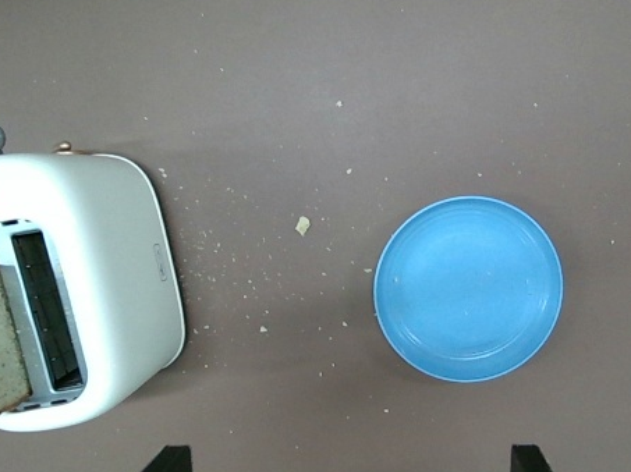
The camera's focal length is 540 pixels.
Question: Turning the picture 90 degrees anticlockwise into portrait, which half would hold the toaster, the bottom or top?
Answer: Bottom.

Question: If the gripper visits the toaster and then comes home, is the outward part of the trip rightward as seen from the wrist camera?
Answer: No.

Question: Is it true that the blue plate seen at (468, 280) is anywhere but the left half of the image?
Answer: Yes.

